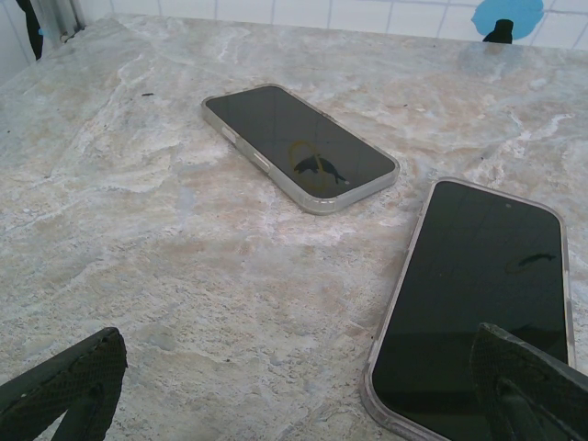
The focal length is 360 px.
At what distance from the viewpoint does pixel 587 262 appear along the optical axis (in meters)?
0.198

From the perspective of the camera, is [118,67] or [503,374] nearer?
[503,374]

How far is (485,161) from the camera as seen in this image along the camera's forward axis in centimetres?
26.4

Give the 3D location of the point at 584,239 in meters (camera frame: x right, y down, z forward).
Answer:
(0.173, 0.010, 0.211)

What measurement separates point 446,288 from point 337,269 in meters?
0.052

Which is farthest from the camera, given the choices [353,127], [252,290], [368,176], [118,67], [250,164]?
[118,67]

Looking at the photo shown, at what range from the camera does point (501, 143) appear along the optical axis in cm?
28.4

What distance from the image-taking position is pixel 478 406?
12.9 centimetres

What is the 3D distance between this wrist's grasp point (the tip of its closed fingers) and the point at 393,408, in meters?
0.058

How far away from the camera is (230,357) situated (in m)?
0.146

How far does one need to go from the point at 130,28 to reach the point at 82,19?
97mm

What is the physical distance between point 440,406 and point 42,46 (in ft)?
1.790

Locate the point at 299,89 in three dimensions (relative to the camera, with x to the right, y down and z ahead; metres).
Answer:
(0.006, -0.121, 0.328)

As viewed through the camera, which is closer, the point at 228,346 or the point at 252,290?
the point at 228,346

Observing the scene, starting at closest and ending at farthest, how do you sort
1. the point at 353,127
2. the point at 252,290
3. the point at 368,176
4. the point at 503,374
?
the point at 503,374 → the point at 252,290 → the point at 368,176 → the point at 353,127

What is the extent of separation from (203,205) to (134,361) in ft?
0.309

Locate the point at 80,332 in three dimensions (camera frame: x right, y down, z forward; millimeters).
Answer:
(-89, 46, 149)

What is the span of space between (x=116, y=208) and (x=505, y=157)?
0.894 feet

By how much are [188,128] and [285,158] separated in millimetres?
89

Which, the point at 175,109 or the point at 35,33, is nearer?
the point at 175,109

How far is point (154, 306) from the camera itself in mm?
160

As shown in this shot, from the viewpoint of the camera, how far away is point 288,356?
148 mm

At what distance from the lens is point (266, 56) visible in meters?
0.382

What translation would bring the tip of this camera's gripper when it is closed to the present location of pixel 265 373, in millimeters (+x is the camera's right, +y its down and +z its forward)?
(-12, 27, 47)

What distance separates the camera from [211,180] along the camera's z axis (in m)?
0.227

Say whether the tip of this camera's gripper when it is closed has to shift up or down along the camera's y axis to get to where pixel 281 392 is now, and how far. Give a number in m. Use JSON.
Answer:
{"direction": "down", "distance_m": 0.033}

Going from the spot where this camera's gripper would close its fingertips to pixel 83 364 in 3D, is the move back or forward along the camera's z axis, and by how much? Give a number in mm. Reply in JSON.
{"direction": "back", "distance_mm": 18}
